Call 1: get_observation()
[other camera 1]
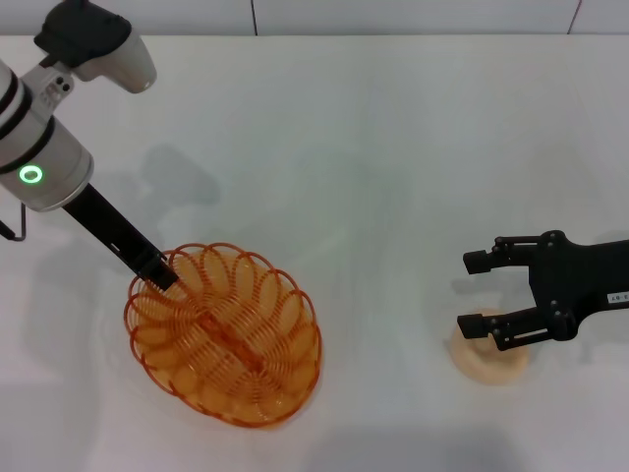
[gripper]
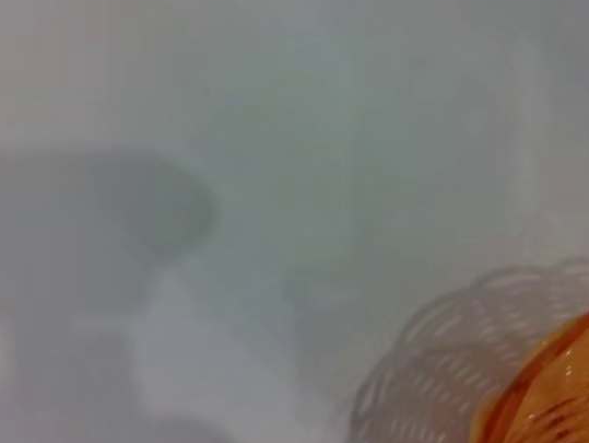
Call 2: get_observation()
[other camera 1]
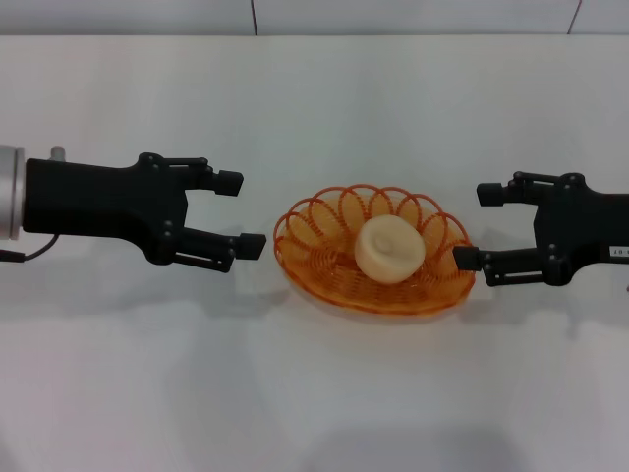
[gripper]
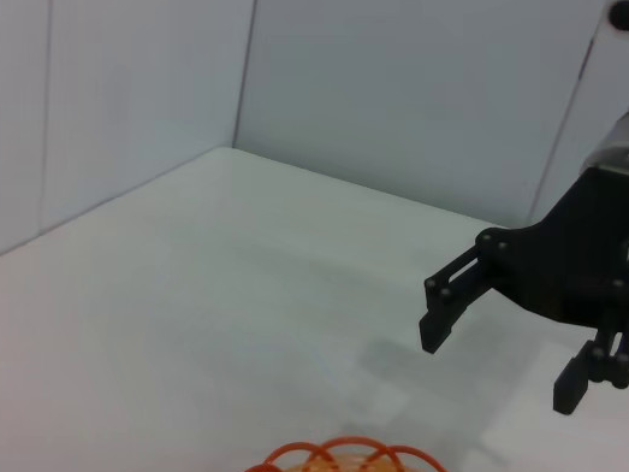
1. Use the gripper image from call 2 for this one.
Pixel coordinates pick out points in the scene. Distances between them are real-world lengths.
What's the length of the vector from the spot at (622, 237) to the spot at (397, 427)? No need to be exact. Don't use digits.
Nineteen centimetres.
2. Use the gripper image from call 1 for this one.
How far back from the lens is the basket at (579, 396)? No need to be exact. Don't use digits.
Twenty-two centimetres.
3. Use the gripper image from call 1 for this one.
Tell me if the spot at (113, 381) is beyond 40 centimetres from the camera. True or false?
False.
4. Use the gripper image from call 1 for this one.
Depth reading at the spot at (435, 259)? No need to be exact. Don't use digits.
Twenty-three centimetres.
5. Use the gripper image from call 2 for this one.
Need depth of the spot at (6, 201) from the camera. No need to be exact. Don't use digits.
Fifty-six centimetres.
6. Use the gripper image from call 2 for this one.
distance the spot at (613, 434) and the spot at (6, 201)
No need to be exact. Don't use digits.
Forty-eight centimetres.
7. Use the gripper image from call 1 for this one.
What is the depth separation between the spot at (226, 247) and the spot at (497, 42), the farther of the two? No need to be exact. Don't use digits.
Four centimetres.
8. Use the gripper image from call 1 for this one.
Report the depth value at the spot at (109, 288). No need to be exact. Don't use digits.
Twenty centimetres.
